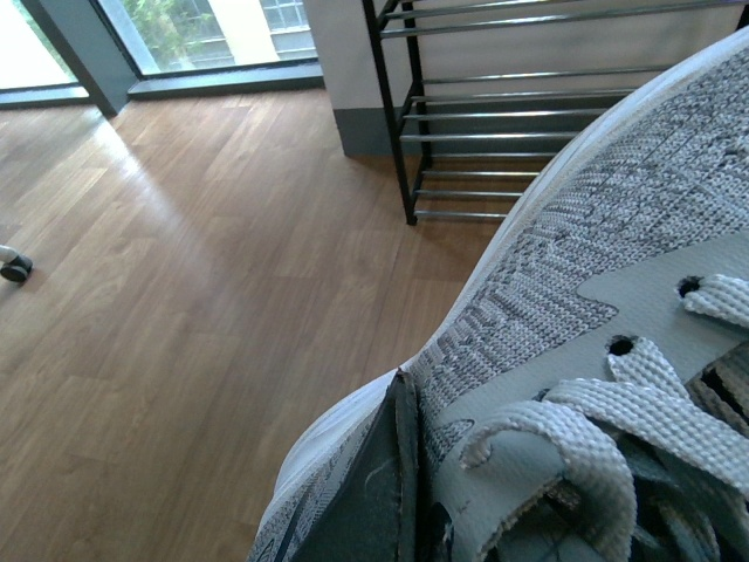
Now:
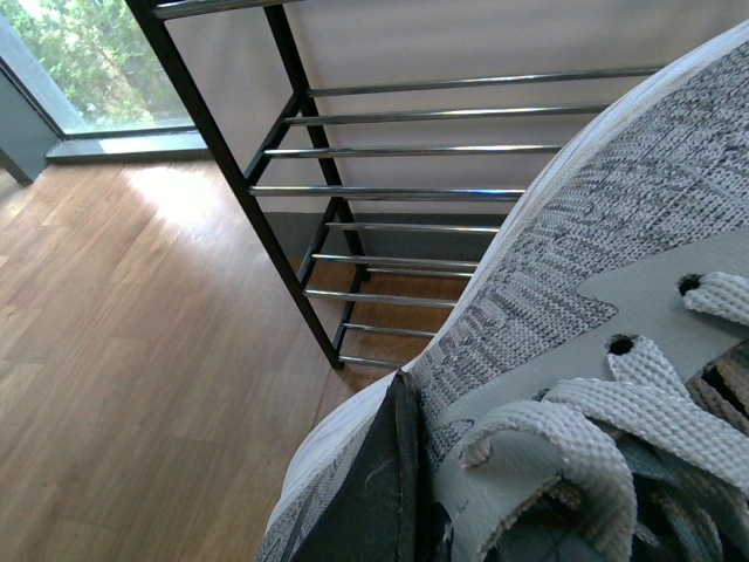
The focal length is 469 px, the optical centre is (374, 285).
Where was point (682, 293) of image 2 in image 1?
on the gripper
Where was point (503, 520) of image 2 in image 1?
on the gripper
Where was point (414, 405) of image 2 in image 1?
on the gripper
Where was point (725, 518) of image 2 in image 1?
on the gripper
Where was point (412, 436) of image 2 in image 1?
on the gripper
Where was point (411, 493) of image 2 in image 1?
on the gripper
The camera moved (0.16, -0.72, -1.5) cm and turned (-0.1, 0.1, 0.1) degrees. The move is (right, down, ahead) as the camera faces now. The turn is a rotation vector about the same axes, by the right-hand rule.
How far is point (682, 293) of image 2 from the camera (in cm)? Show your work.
Match in image 1: it moves with the camera, so can't triangulate
Depth by eye ≈ 6.9 cm
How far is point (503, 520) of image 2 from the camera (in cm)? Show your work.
Match in image 1: it moves with the camera, so can't triangulate
Depth by eye ≈ 6.0 cm
